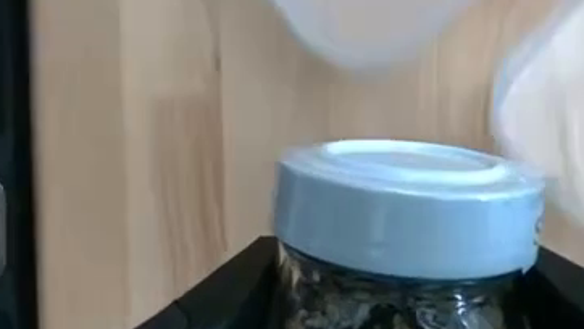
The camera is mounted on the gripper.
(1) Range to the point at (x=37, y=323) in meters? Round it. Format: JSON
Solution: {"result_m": 0.26}
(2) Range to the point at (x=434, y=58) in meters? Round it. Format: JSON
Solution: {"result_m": 0.21}
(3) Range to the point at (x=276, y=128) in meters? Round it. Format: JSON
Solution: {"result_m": 0.23}
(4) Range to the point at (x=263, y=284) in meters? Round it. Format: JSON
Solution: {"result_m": 0.08}
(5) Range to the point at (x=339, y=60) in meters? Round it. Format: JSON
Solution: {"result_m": 0.22}
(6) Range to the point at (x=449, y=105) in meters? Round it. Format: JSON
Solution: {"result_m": 0.21}
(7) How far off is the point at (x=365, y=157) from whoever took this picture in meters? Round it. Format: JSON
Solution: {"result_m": 0.08}
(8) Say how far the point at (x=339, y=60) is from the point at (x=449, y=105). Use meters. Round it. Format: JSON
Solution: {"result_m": 0.05}
